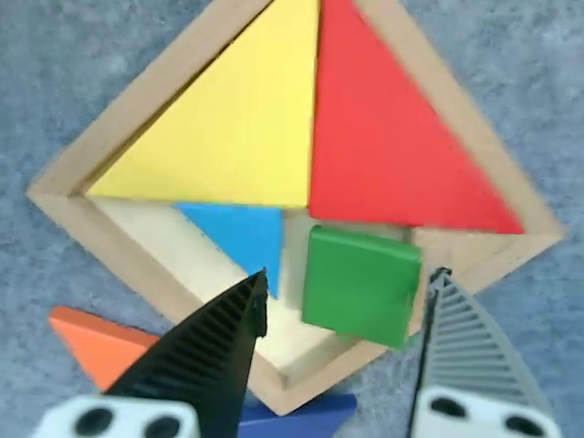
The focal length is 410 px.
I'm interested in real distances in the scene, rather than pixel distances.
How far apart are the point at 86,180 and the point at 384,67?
0.10 m

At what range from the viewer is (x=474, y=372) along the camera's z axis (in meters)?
0.08

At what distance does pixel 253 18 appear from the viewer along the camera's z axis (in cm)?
11.2

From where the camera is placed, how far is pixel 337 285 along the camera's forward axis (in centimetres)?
13.3

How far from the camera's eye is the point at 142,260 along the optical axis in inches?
5.49

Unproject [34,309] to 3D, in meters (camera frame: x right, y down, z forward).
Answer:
(-0.097, 0.034, 0.155)

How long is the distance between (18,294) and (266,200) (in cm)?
10.2

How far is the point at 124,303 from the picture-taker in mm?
153

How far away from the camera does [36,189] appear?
0.425 ft

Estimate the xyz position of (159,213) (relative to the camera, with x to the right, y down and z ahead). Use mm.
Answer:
(-44, -2, 138)

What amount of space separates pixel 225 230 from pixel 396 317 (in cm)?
6.1

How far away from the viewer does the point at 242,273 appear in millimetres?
145

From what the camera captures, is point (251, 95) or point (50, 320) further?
point (50, 320)

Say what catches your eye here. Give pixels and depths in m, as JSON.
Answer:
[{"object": "blue triangle", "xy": [243, 234], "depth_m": 0.132}, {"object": "green square", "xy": [360, 285], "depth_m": 0.131}, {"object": "tray", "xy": [68, 205], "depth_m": 0.131}]

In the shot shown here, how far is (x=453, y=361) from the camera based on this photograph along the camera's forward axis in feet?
0.28

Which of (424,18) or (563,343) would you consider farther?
(563,343)

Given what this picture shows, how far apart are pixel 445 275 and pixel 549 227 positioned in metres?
0.04
